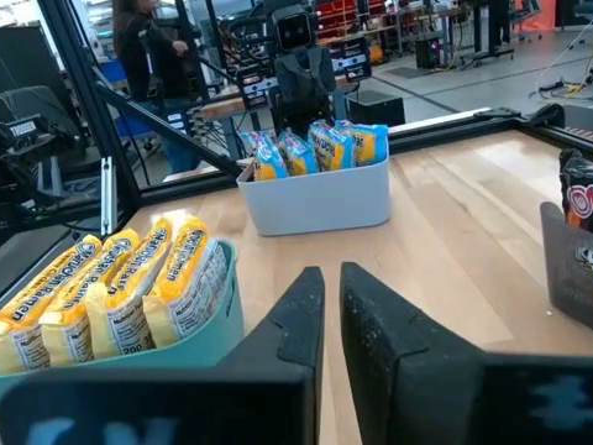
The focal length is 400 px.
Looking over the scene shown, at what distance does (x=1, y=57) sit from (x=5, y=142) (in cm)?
346.0

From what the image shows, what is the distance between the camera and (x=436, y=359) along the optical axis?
0.061 meters

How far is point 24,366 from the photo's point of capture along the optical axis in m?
0.269

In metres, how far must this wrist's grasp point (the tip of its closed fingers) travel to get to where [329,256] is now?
0.354

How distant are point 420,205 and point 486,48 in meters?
5.508

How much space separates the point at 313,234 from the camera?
1.704ft

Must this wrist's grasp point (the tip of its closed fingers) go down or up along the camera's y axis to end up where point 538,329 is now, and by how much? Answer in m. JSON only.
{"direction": "down", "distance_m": 0.061}

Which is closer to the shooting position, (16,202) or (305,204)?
(305,204)

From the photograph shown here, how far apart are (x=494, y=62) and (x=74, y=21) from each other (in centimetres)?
548.8

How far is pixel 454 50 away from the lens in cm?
509.2

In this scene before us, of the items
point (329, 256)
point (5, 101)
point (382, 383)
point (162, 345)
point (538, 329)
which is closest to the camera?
point (382, 383)

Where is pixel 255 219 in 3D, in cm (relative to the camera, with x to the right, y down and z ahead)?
(-5.5, -0.4, 52.8)

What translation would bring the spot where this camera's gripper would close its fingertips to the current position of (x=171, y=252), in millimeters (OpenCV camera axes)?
(-102, 4, 192)

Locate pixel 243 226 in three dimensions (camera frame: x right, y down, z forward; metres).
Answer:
(-0.077, 0.006, 0.586)

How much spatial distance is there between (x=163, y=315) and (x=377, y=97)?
2432mm

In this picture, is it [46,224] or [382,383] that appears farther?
[46,224]

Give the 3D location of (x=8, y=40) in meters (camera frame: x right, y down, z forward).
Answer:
(-2.537, -1.603, 3.436)

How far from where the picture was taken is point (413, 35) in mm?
5134

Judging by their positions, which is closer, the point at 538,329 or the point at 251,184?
the point at 538,329

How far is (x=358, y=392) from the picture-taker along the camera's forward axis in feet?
0.277

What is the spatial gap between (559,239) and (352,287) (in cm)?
27.0

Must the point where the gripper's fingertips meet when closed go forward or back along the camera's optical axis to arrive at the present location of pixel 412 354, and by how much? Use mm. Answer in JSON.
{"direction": "back", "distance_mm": 45}

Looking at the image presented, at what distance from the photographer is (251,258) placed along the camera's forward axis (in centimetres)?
49.4

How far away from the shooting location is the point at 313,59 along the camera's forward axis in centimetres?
52.4

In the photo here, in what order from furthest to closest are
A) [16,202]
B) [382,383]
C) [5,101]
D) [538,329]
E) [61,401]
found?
[5,101]
[16,202]
[538,329]
[382,383]
[61,401]

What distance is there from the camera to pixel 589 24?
444.3 centimetres

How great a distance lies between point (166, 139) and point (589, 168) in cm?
62.6
